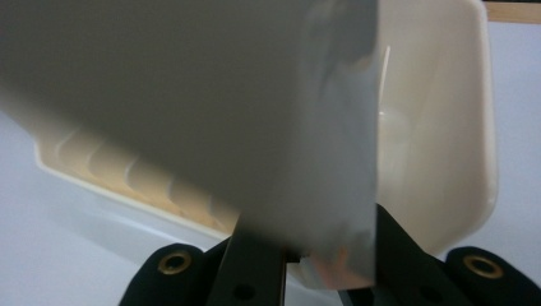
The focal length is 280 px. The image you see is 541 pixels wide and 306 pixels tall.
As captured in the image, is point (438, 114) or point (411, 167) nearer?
point (438, 114)

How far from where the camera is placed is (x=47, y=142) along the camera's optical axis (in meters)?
0.17

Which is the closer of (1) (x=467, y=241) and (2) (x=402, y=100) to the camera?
(1) (x=467, y=241)

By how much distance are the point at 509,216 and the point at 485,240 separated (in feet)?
0.07

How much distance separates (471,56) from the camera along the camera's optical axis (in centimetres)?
11.7

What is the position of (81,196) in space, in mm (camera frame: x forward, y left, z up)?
(212, 145, -34)

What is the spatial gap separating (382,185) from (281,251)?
0.14m

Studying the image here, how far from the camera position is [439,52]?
0.15m

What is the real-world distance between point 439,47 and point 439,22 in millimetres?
13

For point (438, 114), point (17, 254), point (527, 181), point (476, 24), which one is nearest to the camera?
point (476, 24)

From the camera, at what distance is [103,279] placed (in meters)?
0.17

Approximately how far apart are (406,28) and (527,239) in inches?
5.23

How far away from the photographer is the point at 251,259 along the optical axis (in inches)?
2.19

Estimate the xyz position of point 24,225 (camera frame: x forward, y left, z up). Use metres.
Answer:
(0.204, 0.182, -0.054)

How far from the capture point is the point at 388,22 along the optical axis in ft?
0.52

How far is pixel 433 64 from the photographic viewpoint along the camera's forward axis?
159mm

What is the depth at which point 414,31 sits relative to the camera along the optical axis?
156 millimetres
